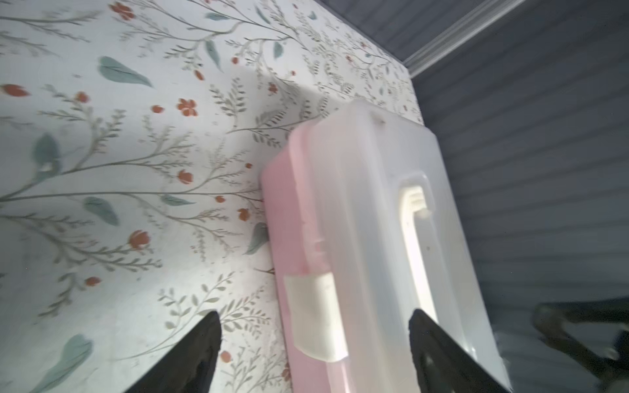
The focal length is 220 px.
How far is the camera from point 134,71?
17.3 cm

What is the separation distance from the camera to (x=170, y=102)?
186 millimetres

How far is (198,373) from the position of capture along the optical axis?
79mm

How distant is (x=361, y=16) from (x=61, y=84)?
54.0 cm

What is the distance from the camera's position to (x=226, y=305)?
17.7cm

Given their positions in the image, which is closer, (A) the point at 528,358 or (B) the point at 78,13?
(B) the point at 78,13

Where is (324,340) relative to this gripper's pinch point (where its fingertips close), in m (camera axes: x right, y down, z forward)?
(0.007, 0.033, 0.044)

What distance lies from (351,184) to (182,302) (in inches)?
5.62

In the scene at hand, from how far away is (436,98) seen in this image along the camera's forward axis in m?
0.655

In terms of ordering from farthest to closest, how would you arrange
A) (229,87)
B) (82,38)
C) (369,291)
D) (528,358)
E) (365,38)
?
(528,358)
(365,38)
(229,87)
(82,38)
(369,291)

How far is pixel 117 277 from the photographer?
13.9cm

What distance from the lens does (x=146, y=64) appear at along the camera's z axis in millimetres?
181

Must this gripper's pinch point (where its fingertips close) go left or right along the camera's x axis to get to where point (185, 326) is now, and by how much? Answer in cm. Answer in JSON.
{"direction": "left", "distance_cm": 9.1}

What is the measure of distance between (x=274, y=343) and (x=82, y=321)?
0.131m

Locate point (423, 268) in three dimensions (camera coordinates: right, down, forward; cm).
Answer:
(6.9, 4.3, 14.0)

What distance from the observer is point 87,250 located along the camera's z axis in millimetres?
134

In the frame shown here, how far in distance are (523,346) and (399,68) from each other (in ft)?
2.409

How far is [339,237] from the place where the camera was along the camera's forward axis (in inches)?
5.54

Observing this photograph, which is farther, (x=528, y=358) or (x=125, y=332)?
(x=528, y=358)

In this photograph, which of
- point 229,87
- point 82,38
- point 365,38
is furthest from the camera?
point 365,38

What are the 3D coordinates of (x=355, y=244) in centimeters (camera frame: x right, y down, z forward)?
(2.5, 2.7, 13.5)

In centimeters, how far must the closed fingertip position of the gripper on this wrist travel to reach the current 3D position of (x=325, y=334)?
5.4

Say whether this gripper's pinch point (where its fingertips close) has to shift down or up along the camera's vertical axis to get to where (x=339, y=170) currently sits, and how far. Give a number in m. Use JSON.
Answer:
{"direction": "up", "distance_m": 0.066}

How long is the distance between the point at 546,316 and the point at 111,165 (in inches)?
11.97

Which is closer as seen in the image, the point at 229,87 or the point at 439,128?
the point at 229,87

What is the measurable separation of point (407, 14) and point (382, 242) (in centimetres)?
60.3

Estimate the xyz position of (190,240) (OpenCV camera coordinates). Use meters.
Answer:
(-0.097, 0.032, 0.171)
